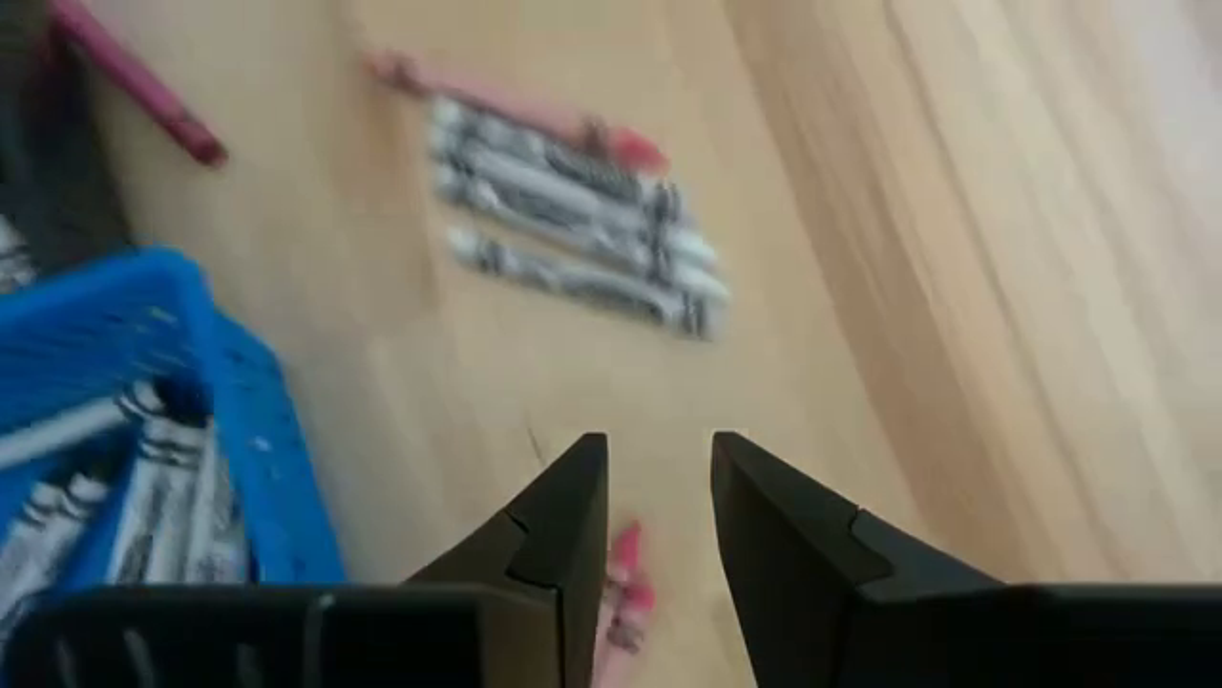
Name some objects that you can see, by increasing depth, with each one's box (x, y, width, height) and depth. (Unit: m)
1. blue plastic basket: [0, 248, 344, 344], 0.136 m
2. white crayon: [143, 424, 61, 161], 0.162 m
3. white crayon: [183, 424, 65, 161], 0.162 m
4. pink crayon: [594, 579, 63, 109], 0.163 m
5. white crayon: [0, 380, 162, 90], 0.163 m
6. white crayon: [105, 417, 71, 168], 0.163 m
7. white crayon: [449, 227, 273, 111], 0.176 m
8. white crayon: [437, 162, 292, 140], 0.180 m
9. white crayon: [430, 130, 286, 138], 0.180 m
10. red crayon: [52, 0, 175, 164], 0.182 m
11. red crayon: [367, 50, 301, 122], 0.185 m

